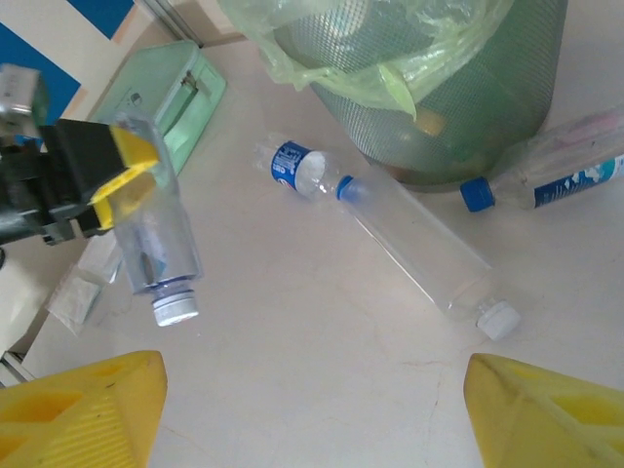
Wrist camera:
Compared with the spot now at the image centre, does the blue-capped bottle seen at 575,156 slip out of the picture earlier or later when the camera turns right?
later
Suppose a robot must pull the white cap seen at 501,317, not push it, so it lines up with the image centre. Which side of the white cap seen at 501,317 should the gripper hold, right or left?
left
